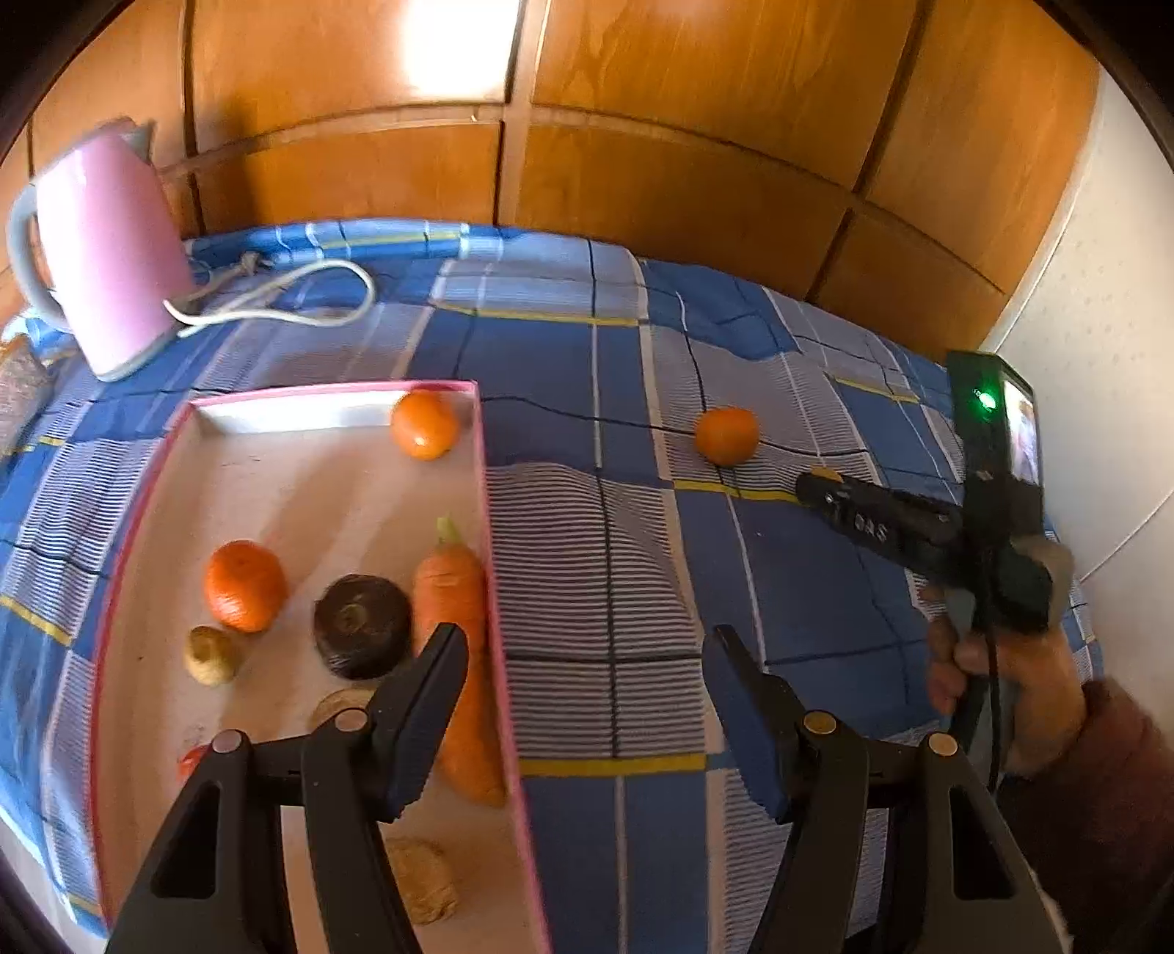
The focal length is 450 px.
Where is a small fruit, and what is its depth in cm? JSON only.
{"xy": [723, 435], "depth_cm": 26.2}
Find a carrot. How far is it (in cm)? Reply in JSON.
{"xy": [450, 577], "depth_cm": 16.6}
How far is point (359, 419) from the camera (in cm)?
23.4
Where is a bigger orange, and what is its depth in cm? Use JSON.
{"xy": [246, 591], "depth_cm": 14.1}
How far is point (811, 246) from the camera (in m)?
0.422
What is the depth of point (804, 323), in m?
0.412
